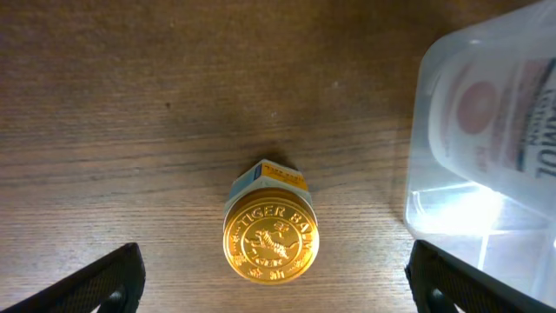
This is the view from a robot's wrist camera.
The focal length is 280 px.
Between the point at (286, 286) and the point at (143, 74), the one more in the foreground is the point at (143, 74).
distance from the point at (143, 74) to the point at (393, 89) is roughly 130 mm
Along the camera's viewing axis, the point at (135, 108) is 147 mm out.
